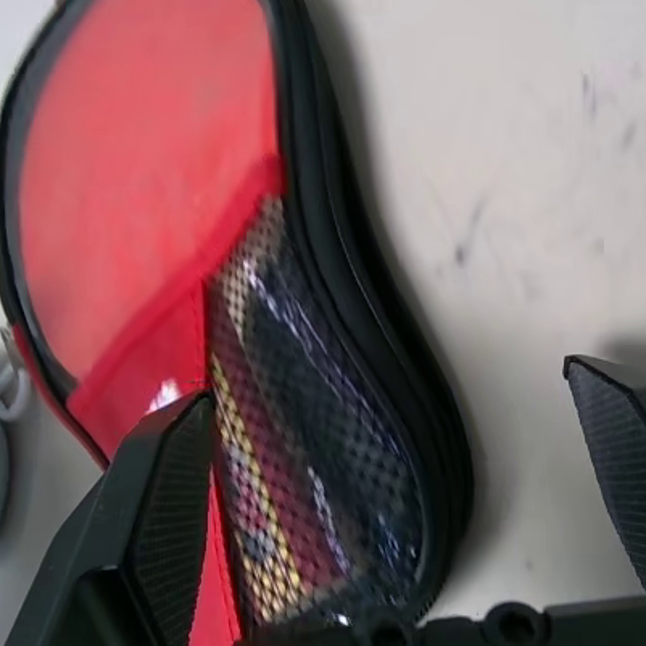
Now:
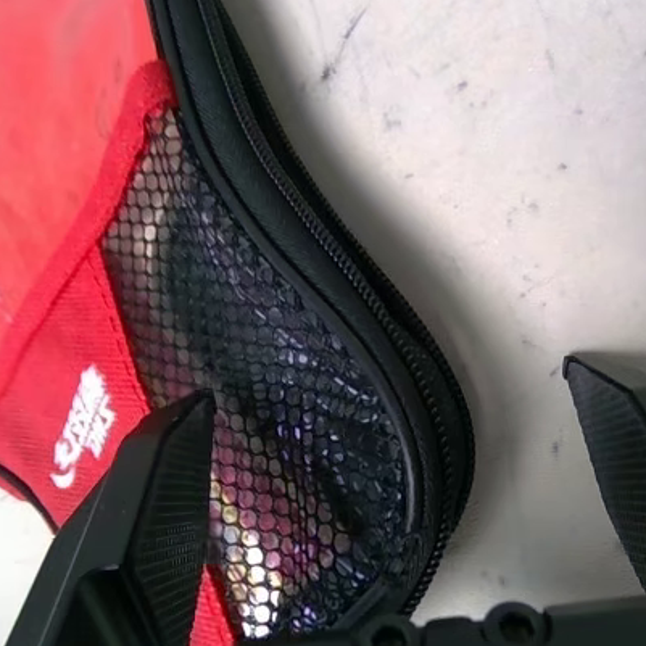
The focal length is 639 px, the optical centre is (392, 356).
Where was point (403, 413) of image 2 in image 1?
moved
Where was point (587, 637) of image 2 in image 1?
on the gripper
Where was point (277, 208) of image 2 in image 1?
moved
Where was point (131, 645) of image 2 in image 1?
on the gripper
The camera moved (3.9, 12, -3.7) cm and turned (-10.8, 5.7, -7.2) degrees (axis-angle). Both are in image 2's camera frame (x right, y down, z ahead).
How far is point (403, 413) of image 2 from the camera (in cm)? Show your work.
Same point in image 1: it moved, so can't triangulate
Depth ≈ 12.3 cm
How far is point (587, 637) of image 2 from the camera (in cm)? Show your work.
Same point in image 1: it moves with the camera, so can't triangulate
Depth ≈ 6.2 cm
